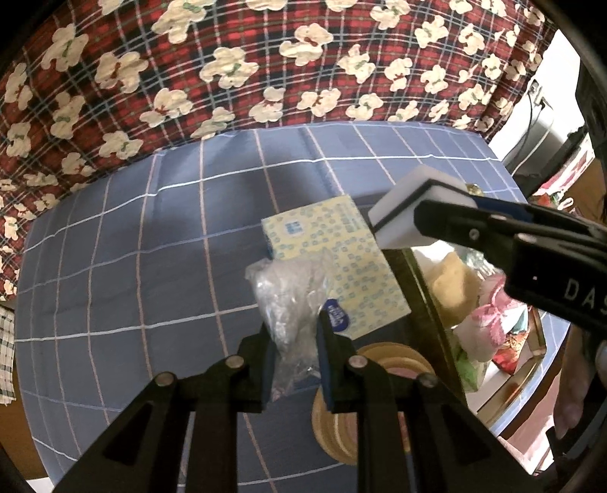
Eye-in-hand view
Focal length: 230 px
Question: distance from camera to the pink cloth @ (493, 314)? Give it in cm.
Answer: 15.3 cm

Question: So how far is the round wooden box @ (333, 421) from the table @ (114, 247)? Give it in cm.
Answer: 30.9 cm

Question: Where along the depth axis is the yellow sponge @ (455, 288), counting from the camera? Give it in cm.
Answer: 19.6 cm

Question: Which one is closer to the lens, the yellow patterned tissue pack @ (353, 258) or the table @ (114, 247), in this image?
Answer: the yellow patterned tissue pack

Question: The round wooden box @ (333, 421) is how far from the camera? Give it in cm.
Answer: 13.4 cm

